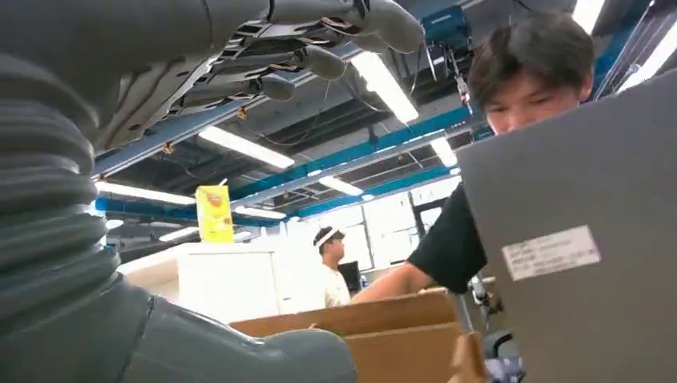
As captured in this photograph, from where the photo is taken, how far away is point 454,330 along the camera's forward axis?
167mm

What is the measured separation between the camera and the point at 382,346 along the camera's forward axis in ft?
0.59

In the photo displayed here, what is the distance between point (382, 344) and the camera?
181mm

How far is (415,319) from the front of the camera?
194mm
